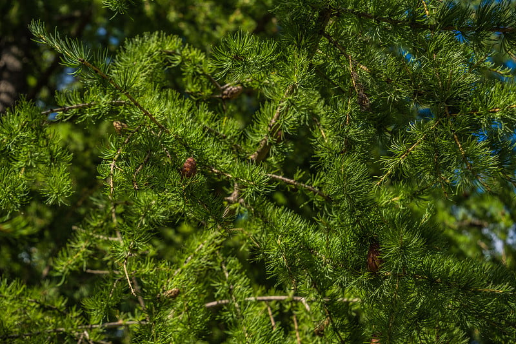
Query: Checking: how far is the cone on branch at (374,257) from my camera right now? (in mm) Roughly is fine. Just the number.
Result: 629
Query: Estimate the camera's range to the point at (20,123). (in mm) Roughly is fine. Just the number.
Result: 759
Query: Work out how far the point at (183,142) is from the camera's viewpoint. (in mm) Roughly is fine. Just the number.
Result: 687
